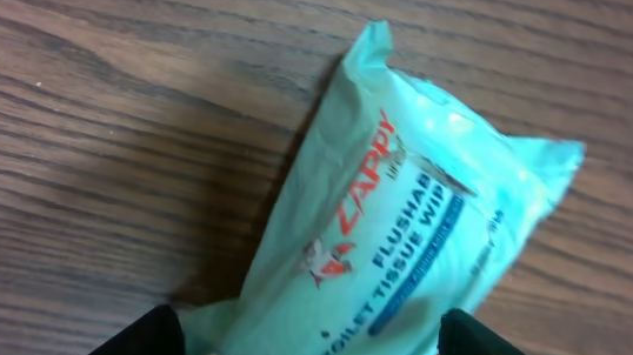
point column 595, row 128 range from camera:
13.6 centimetres
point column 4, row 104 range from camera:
10.8 centimetres
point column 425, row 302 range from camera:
10.0 centimetres
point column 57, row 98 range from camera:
11.0 centimetres
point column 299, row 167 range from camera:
10.8 centimetres
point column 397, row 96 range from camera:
10.3 centimetres
